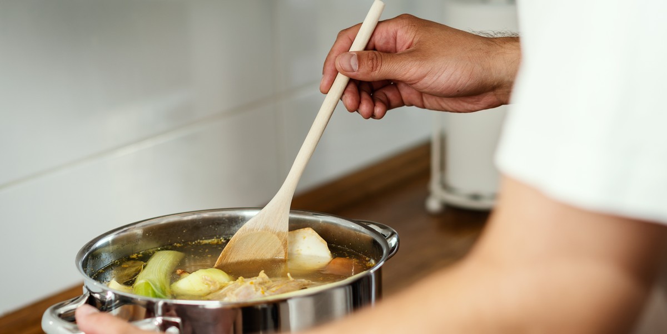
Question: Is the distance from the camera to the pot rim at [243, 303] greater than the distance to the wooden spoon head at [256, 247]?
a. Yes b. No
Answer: b. No

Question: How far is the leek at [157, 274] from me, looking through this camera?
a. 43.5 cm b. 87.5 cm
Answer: b. 87.5 cm

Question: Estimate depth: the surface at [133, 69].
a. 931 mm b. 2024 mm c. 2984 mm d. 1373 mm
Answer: d. 1373 mm

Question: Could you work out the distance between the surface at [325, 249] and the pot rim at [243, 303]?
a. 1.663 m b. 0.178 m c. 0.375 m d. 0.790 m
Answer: b. 0.178 m

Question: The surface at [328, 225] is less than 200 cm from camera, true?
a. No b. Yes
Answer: b. Yes

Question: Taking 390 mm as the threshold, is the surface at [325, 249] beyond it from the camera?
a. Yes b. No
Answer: a. Yes

